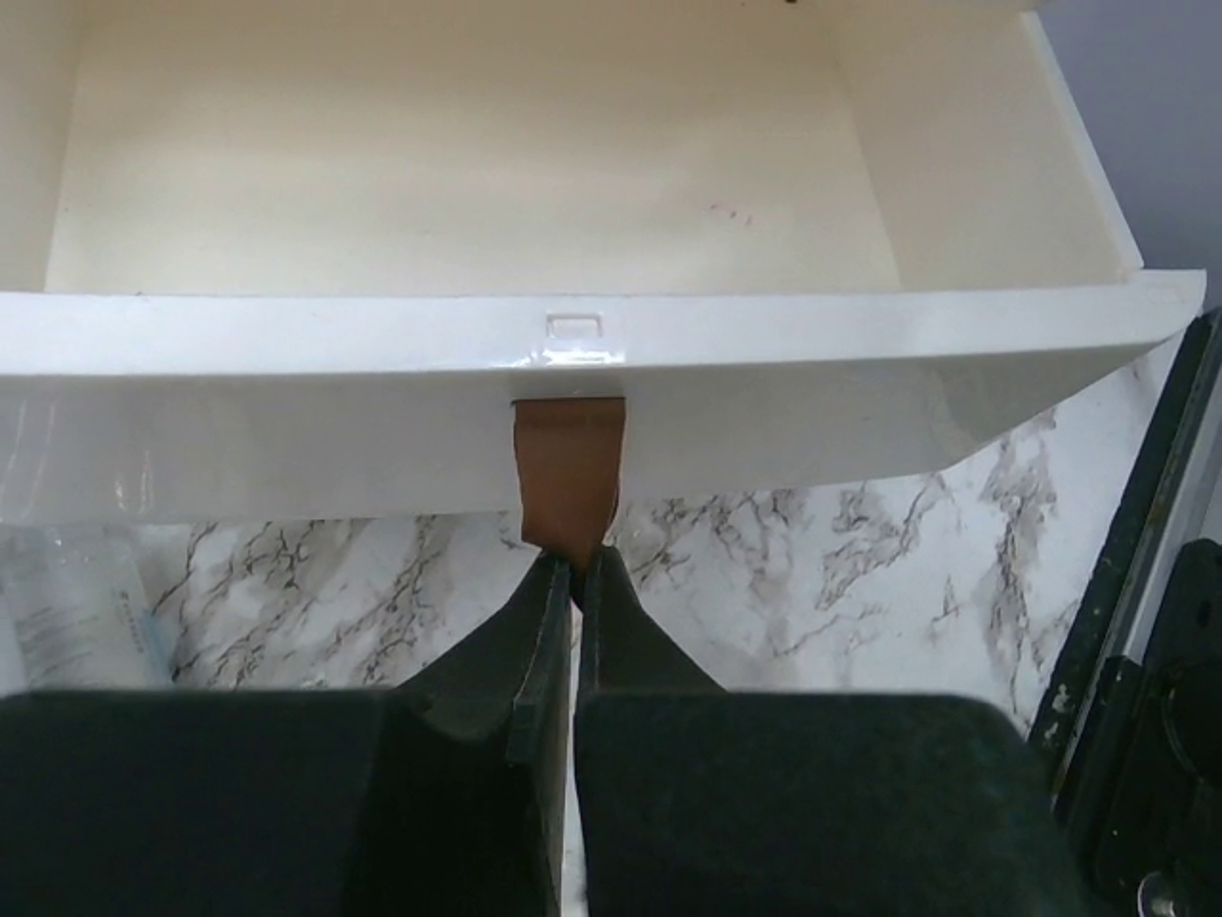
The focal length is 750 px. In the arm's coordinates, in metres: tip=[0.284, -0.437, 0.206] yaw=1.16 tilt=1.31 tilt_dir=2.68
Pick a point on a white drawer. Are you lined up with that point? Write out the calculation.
White drawer: pixel (575, 365)
Spot straight below the gripper: (583, 562)
Offset right in the image ≈ -0.007 m
Offset up in the image ≈ 0.020 m
Image right, in the arm's axes = (cos(yaw), sin(yaw)) = (cos(1.16), sin(1.16)) = (0.399, 0.917)
Image up, in the arm's axes = (-sin(yaw), cos(yaw)) = (-0.917, 0.399)
Move = offset right × image right + offset up × image up = -0.007 × (0.399, 0.917) + 0.020 × (-0.917, 0.399) = (-0.021, 0.002) m
New position = tip + move = (0.284, -0.437) + (-0.021, 0.002) = (0.263, -0.435) m
Length of the move = √((-0.021)² + 0.002²) = 0.021 m
Lined up (within 0.02 m)? 0.021 ≥ 0.02, so no
